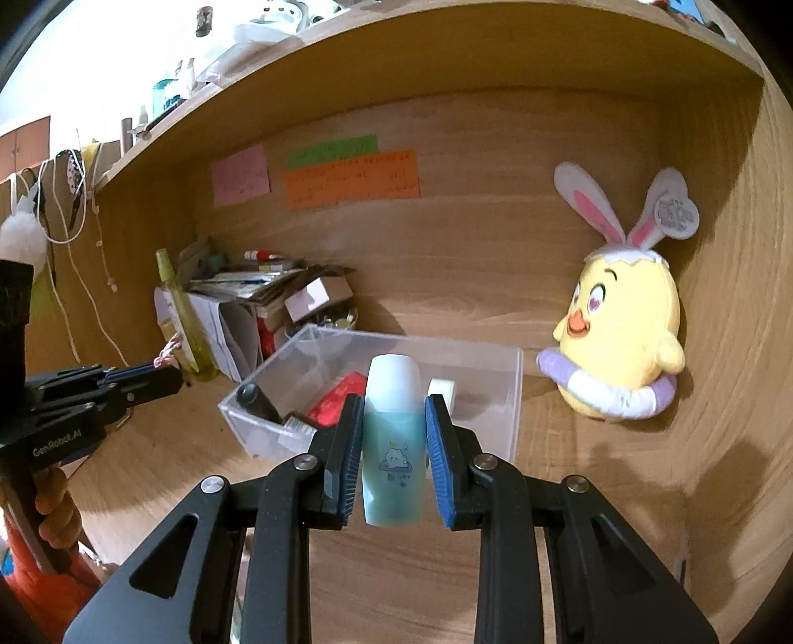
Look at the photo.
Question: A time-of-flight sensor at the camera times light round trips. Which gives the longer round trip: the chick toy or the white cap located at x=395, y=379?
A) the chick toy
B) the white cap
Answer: A

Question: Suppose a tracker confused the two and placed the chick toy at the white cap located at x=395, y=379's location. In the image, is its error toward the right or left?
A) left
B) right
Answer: A

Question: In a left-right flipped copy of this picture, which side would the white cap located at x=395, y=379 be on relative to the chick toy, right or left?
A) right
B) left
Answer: A

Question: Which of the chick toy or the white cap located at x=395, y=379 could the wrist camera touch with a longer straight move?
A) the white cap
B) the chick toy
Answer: B

